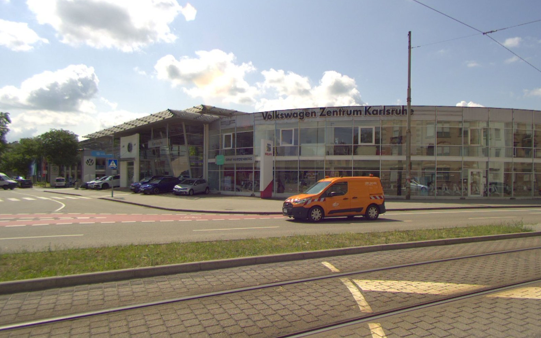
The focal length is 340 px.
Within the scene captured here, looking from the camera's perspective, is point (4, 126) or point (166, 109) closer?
point (166, 109)

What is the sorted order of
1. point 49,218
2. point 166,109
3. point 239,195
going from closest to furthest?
point 49,218 → point 239,195 → point 166,109

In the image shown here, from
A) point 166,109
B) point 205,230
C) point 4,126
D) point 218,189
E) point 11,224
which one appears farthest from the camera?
point 4,126

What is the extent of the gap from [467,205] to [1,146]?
79.4 meters

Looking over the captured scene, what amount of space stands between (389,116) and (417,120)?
9.34 ft

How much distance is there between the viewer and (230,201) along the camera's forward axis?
72.7ft

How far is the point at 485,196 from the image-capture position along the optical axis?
86.2ft

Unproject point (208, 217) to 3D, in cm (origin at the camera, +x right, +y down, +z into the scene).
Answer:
(-266, 197, 1424)

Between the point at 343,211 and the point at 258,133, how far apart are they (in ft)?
60.0

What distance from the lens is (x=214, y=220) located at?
508 inches

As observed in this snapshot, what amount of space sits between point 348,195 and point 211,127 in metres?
22.8

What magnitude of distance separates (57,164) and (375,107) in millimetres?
69276

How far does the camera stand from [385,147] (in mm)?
29043

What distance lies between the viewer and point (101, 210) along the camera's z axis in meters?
16.3

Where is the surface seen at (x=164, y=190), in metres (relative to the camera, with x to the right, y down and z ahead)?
(-10.08, 1.95, 31.67)

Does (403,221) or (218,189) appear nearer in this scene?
(403,221)

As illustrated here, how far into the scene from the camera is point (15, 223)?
1119 cm

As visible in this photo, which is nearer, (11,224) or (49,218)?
(11,224)

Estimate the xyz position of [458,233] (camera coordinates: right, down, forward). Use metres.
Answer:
(4.99, 1.65, 8.95)

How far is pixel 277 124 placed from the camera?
100 feet

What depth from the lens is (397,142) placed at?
29545 millimetres

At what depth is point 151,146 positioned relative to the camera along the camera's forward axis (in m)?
39.5

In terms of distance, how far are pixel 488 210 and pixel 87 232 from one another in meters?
18.0
